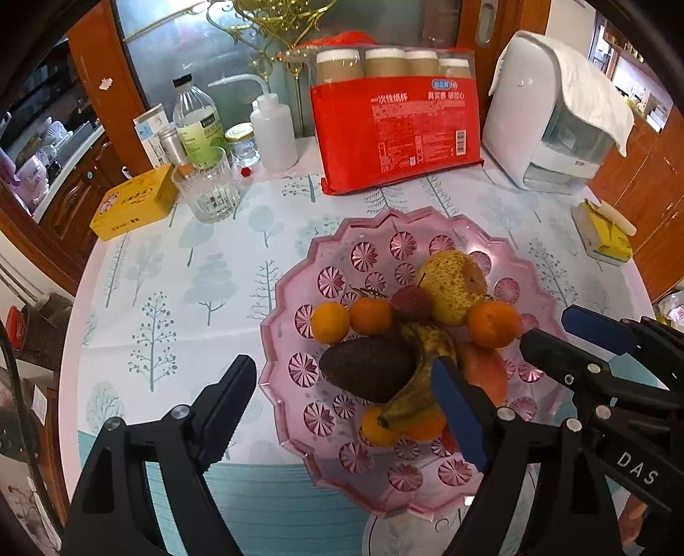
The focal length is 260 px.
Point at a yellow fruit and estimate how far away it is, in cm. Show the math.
Position in the image: (331, 317)
Edges: (330, 302), (330, 343)
Span in the image = 343 − 302 = 41 px
Physical span ≈ 3.4 cm
Depth = focal length × physical span / span in the image = 260 × 3.4 / 41 = 21.6 cm
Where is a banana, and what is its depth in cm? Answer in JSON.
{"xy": [431, 340], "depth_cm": 20.5}
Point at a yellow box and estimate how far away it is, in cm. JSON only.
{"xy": [143, 199], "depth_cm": 32.1}
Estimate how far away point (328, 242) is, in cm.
24.1
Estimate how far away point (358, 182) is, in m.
0.332
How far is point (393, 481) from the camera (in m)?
0.157
